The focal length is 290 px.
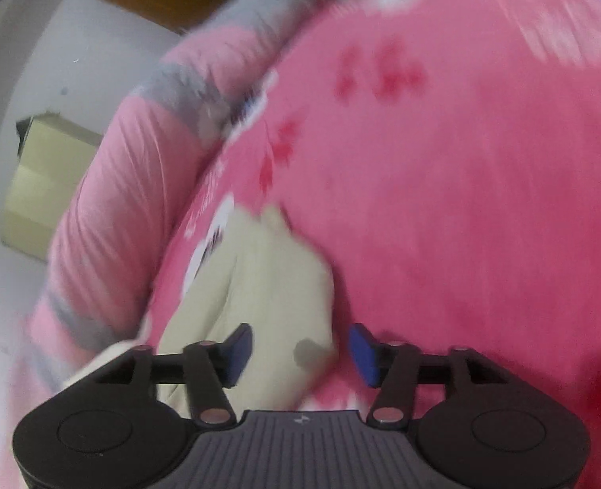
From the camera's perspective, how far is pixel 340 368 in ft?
0.53

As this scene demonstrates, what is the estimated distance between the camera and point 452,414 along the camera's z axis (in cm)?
5.1

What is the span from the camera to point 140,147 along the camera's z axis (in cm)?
56.8

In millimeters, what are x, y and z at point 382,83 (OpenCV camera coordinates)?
(85, -169, 270)

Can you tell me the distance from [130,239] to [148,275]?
4.88 inches

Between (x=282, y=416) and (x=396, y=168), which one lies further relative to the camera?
(x=396, y=168)

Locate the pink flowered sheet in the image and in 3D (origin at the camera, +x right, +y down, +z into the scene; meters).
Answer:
(463, 185), at (0.098, -0.037, 0.157)

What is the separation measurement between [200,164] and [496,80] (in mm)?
653

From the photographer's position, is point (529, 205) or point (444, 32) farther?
point (444, 32)

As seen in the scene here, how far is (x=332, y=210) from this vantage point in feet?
0.84

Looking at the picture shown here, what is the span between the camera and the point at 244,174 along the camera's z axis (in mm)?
481

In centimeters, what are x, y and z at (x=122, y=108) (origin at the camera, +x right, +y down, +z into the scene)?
(-43.8, -34.1, 57.9)

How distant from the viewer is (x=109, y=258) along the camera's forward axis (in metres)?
0.60

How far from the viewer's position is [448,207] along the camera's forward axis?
0.528 feet

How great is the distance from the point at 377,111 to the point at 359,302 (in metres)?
0.18

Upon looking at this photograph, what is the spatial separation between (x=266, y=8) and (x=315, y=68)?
367 millimetres

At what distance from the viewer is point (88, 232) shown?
566 millimetres

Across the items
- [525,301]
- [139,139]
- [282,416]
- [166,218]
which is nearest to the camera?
[282,416]
